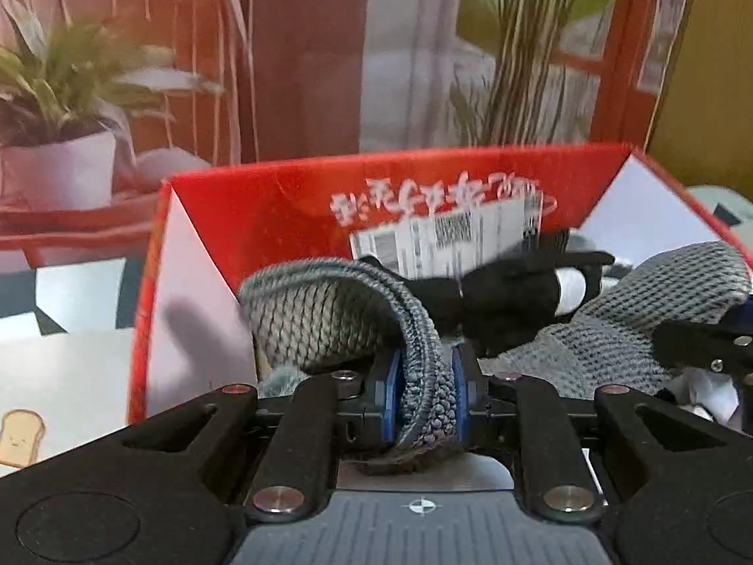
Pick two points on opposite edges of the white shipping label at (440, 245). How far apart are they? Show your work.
Actual size ~ 11.3 cm
Opposite edges: (376, 258), (540, 226)
Size in pixels = sqrt((540 - 376)**2 + (258 - 226)**2) = 167 px
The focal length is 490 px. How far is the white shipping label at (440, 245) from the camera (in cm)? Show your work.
Depth = focal length * actual size / size in pixels = 490 * 11.3 / 167 = 33.2 cm
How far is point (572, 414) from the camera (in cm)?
8.9
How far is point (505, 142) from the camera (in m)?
0.552
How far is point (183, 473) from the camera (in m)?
0.060
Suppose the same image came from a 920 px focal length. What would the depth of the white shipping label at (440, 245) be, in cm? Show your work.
Depth = focal length * actual size / size in pixels = 920 * 11.3 / 167 = 62.3 cm
